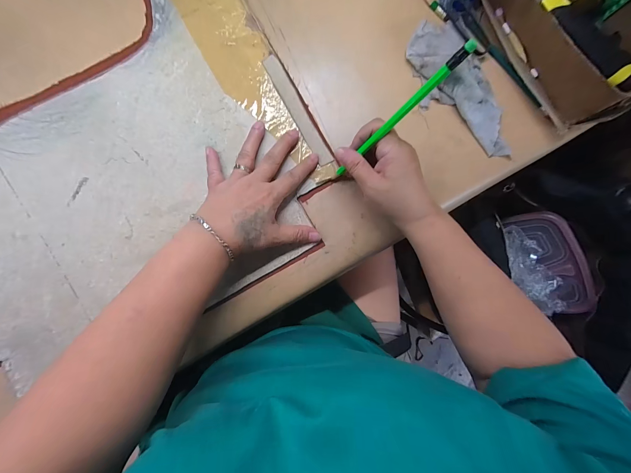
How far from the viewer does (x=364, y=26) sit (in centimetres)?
31.7

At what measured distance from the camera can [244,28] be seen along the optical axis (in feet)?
0.976

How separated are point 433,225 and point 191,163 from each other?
0.854 ft

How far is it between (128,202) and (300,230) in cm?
18.6

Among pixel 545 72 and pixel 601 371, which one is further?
pixel 601 371

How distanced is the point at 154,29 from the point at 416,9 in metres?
0.300

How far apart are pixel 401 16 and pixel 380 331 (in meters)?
0.410

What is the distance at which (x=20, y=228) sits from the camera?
0.901ft

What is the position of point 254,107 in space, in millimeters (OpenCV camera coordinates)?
(-69, -145, 301)

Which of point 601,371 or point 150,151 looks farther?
point 601,371

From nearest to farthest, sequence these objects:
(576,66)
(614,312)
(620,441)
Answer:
(620,441) < (576,66) < (614,312)

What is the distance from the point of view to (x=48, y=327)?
10.83 inches

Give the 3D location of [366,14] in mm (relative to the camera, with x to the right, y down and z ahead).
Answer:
(60, -264, 318)

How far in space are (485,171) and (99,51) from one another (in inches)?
17.96

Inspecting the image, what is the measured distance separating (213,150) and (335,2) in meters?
0.227

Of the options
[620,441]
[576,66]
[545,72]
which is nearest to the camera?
[620,441]

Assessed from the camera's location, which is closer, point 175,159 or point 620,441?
point 620,441

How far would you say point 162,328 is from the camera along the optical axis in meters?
0.196

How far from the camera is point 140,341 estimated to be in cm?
18.6

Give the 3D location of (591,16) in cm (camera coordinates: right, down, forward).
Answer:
(29.8, -23.8, 28.9)

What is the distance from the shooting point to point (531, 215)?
436 millimetres

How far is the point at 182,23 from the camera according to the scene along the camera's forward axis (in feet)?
0.954

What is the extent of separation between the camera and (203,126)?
294 mm
